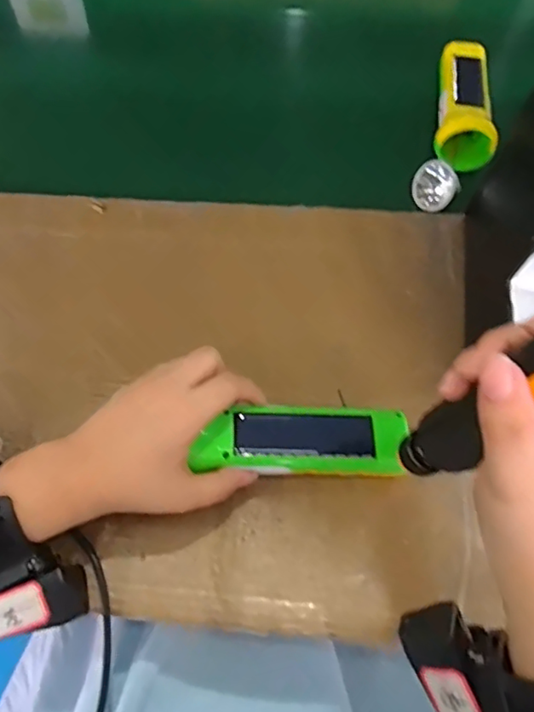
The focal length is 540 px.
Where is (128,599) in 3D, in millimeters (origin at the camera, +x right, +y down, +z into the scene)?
(-89, 153, 354)

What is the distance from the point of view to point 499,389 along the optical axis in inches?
8.09

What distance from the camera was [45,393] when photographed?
0.425 meters

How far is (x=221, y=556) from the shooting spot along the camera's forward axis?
368 mm

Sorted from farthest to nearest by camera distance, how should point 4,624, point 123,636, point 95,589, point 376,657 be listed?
1. point 376,657
2. point 123,636
3. point 95,589
4. point 4,624

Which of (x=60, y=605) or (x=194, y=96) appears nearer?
(x=60, y=605)

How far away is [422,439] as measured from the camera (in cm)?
32.7

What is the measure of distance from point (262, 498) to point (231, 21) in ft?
2.408

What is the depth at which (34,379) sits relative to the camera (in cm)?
42.5

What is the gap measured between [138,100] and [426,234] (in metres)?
0.564

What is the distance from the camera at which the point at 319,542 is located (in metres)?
0.379

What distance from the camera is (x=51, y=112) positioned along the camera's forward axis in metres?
0.753

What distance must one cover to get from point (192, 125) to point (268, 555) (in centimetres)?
74.1

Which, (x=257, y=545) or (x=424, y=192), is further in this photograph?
(x=424, y=192)

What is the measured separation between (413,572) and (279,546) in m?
0.085

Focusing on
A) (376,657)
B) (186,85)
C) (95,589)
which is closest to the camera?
(95,589)

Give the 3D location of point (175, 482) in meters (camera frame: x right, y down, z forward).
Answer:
(-0.056, 0.075, 0.331)

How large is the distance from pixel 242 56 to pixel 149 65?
0.152m

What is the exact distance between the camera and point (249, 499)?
38.5 centimetres

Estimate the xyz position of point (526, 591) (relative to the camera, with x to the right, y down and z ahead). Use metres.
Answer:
(0.109, 0.099, 0.255)

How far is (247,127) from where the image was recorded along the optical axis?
0.912 m

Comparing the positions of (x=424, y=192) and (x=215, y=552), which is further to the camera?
(x=424, y=192)

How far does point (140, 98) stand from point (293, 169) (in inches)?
12.09
